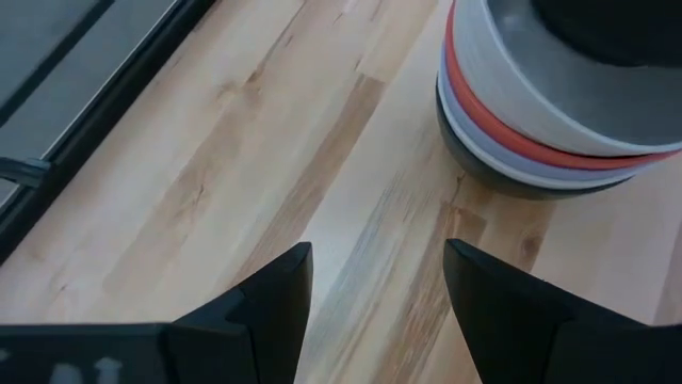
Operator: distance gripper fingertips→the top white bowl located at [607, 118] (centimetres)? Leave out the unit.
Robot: 12.4
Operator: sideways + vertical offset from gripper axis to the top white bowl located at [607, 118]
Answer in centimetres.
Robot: 10.5 to the right, then 3.6 up
